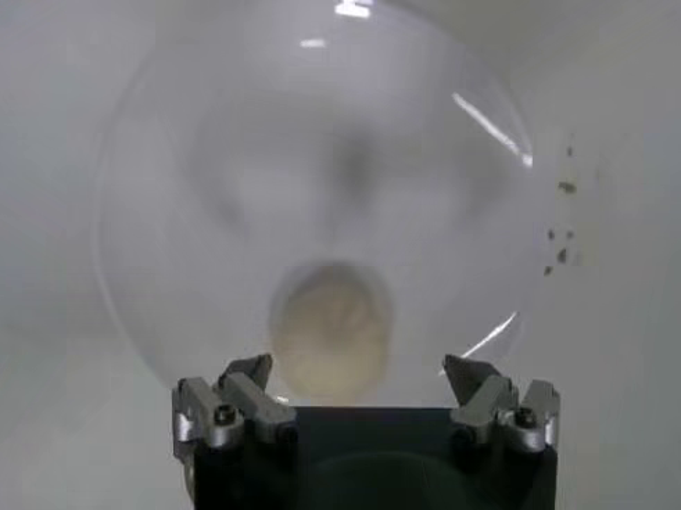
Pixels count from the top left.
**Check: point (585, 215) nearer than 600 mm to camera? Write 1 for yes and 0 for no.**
1

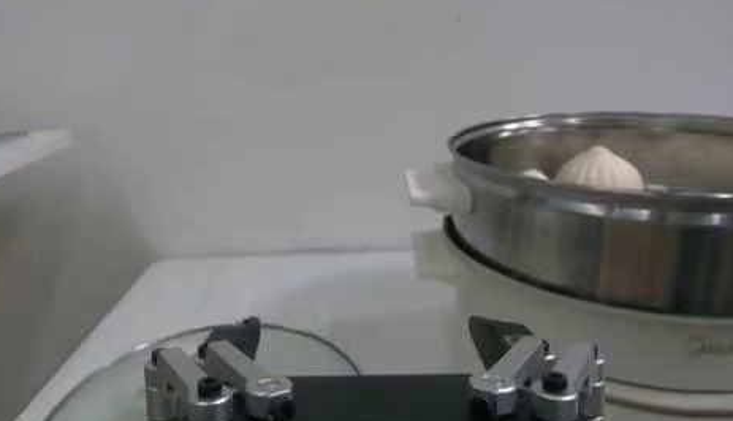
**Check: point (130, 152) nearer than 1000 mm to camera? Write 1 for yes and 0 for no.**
1

